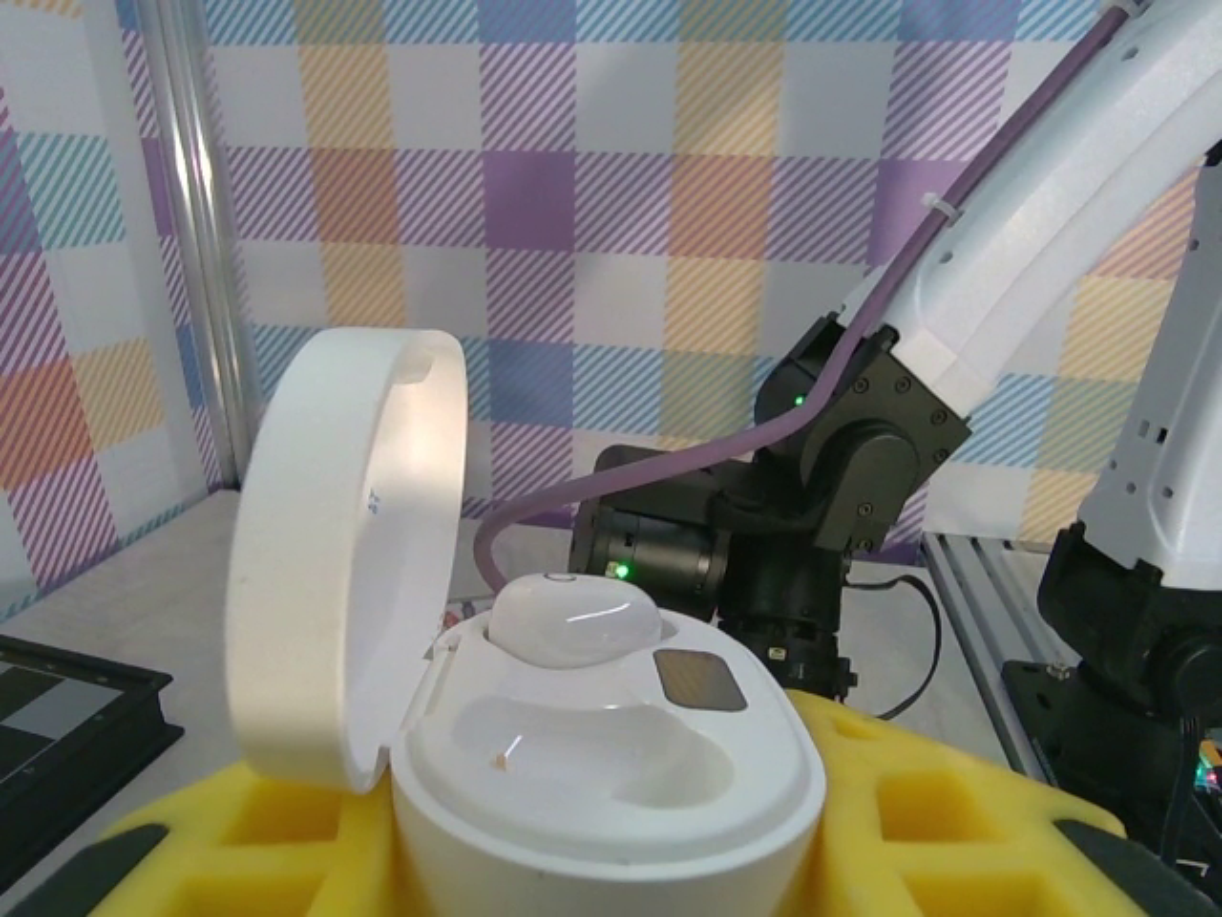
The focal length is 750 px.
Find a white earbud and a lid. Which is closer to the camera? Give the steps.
White earbud: pixel (554, 619), depth ≈ 8.1 cm
Lid: pixel (346, 535), depth ≈ 5.3 cm
Compare the depths: 5.3 < 8.1
Closer: lid
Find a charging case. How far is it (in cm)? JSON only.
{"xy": [646, 782], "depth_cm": 6.0}
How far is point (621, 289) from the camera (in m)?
0.71
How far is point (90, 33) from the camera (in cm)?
62.8
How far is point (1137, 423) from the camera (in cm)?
36.7
